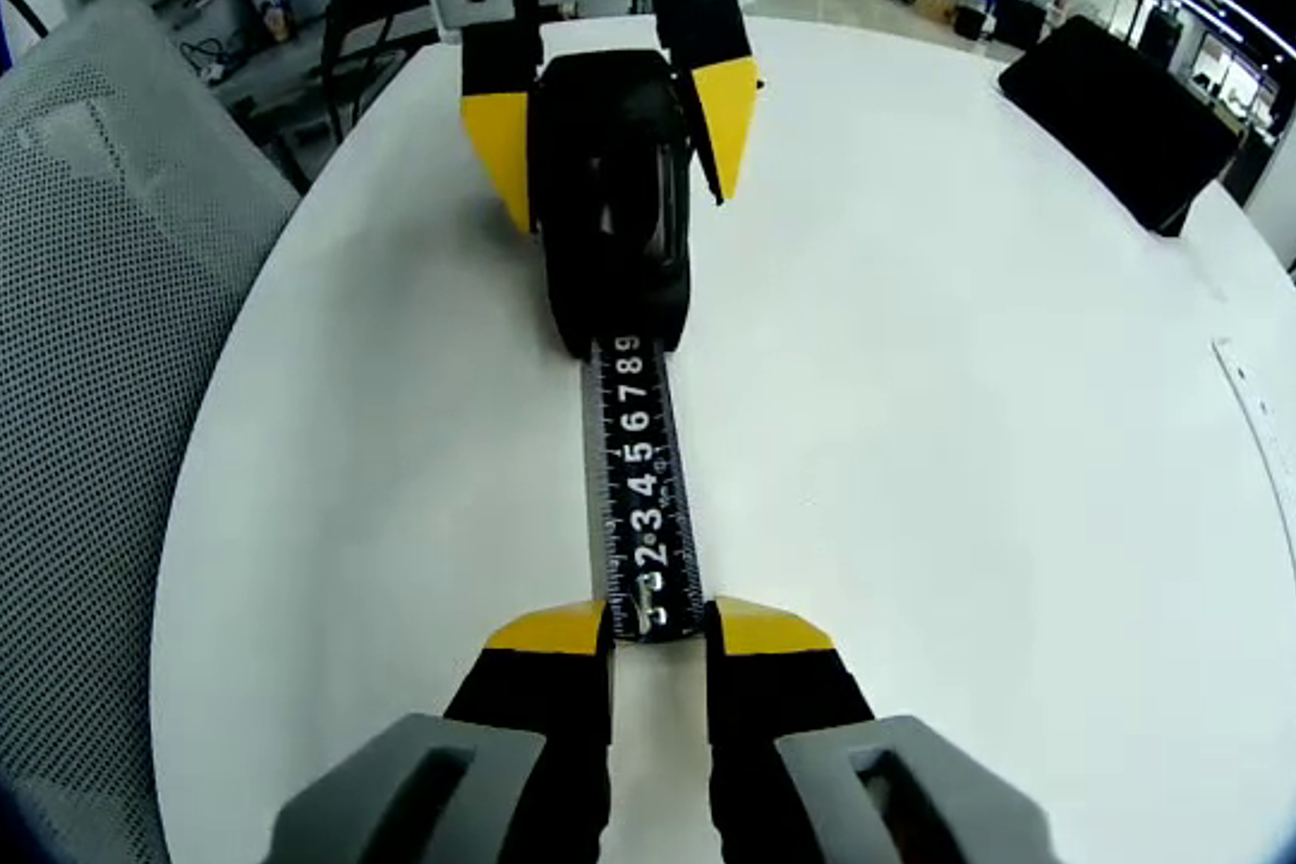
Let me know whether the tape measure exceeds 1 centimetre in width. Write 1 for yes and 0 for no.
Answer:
1
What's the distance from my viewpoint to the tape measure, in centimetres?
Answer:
11.8
